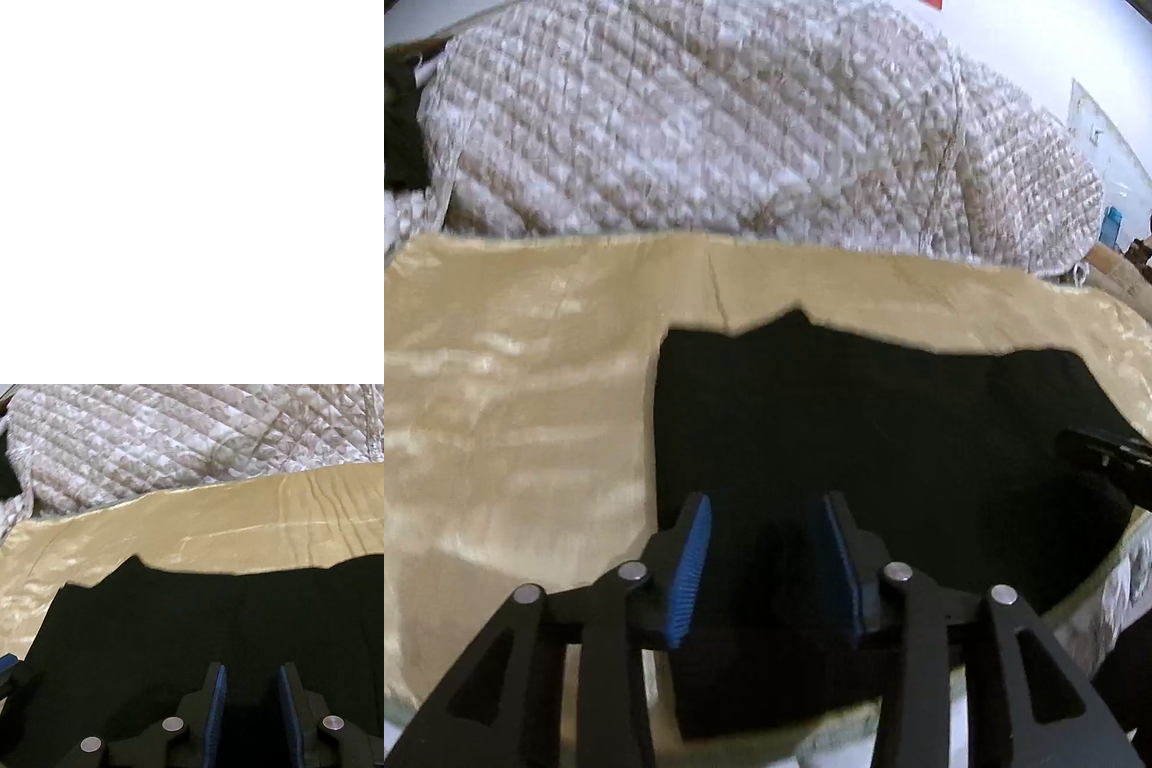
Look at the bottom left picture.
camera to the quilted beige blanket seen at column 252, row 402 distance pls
Along the camera's viewing axis, the quilted beige blanket seen at column 252, row 402 is 37.9 cm out.

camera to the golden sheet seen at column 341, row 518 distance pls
Along the camera's viewing axis, the golden sheet seen at column 341, row 518 is 25.2 cm out.

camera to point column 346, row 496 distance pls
Along the camera's viewing axis, point column 346, row 496 is 28.2 cm out.

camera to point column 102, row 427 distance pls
Along the camera's viewing axis, point column 102, row 427 is 49.3 cm out.

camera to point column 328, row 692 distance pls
Along the camera's viewing axis, point column 328, row 692 is 11.1 cm out.

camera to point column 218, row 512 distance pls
Along the camera's viewing axis, point column 218, row 512 is 34.7 cm out.

